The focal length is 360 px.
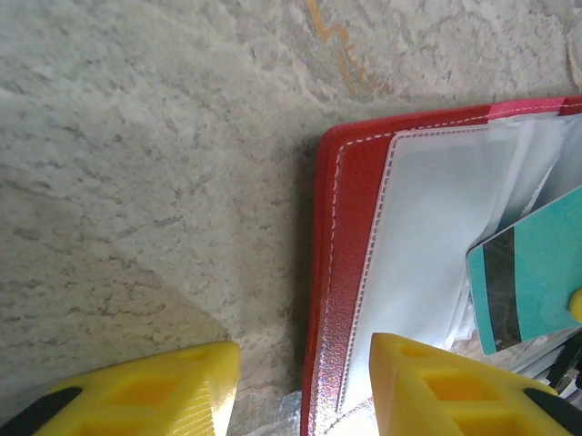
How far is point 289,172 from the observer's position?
2.98 inches

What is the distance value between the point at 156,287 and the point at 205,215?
17 millimetres

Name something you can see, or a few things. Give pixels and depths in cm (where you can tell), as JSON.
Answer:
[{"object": "clear pocket", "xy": [428, 236]}, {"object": "open red wallet", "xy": [327, 272], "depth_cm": 8.6}, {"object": "bare table", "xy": [136, 182], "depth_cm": 6.0}, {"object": "teal card", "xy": [536, 268], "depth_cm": 14.4}]

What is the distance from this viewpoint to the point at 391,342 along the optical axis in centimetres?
8.1

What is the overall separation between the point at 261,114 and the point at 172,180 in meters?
0.02

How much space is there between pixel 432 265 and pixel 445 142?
0.148 feet

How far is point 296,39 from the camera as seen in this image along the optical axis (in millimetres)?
64

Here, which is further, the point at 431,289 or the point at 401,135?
the point at 431,289

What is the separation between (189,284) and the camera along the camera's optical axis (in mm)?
74

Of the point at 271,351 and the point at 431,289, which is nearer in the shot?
the point at 271,351

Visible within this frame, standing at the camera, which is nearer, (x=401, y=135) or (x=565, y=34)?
(x=401, y=135)

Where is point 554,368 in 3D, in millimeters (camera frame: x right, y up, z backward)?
(253, -146, -344)

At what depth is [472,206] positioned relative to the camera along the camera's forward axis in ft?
0.38

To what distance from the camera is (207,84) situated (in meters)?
0.06

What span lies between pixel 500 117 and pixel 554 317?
118mm

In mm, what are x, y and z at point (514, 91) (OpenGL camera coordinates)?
(66, 39, -107)

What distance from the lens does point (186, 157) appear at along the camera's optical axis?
0.06 meters

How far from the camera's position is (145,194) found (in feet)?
0.20
